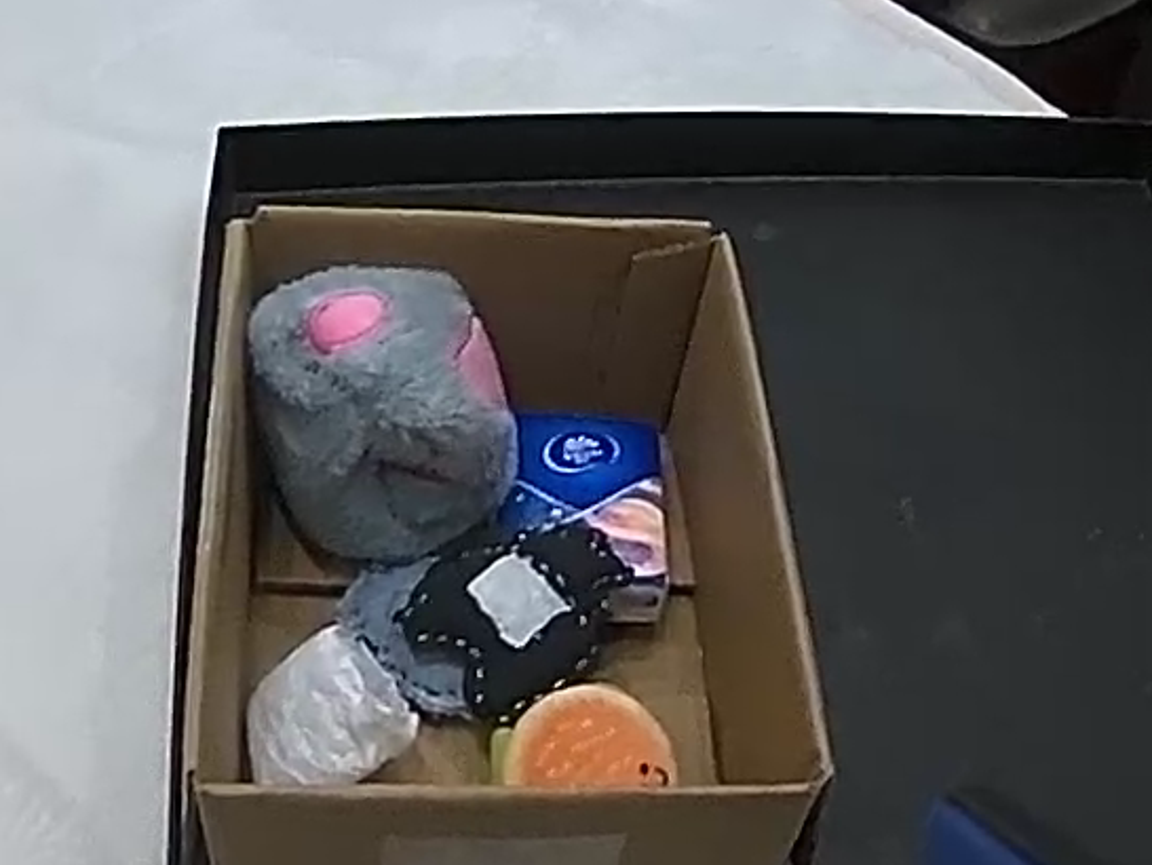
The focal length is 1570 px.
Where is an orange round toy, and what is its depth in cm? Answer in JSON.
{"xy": [589, 741], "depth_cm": 42.9}
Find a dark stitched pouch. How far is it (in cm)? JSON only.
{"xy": [490, 631], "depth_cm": 45.1}
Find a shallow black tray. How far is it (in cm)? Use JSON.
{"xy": [1060, 484], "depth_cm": 54.7}
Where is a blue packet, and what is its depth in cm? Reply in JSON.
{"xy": [585, 463], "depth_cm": 50.7}
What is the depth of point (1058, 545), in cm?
53.1
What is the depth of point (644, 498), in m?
0.498
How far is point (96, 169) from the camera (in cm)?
66.6
